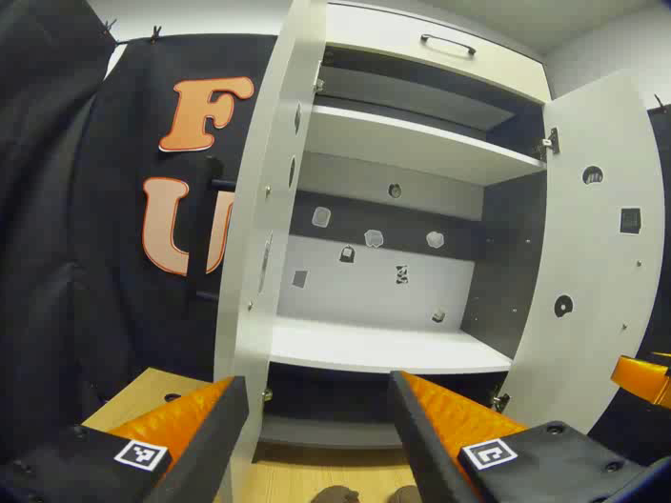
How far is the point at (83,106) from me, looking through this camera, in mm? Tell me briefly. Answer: Somewhere near 692 millimeters.
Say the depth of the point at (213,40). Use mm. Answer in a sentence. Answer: The depth is 828 millimeters.
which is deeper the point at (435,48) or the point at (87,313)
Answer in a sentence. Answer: The point at (87,313) is farther.
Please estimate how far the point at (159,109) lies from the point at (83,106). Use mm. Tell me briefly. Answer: About 329 millimeters, straight-line.
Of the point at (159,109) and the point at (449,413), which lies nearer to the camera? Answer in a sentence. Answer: I'd say the point at (449,413).
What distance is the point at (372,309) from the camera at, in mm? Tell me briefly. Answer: Close to 821 millimeters.
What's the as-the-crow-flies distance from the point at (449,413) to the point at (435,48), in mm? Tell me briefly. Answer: Estimated: 691 millimeters.
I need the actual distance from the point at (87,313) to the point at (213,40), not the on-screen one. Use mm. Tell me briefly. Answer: Around 1251 millimeters, point to point.
